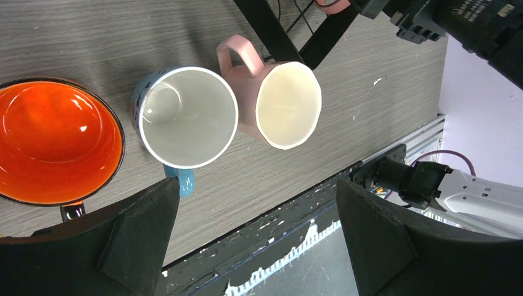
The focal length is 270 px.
Query: If the gripper stays where it is, which is closer to its fingertips, the pink cup at x=277, y=89 or the light blue cup at x=184, y=107?
Result: The pink cup
Query: The pink cup at x=277, y=89 stays where it is. Does the orange cup at x=62, y=140 need to be moved left or right to reach it?
Result: Right
Query: From the pink cup at x=277, y=89, is the orange cup at x=62, y=140 down or up in the frame?
Result: Down
Query: Assess: does a 6.8 inches forward motion of the gripper leave the fingertips short of the orange cup at x=62, y=140? Reply YES or NO.
Result: NO
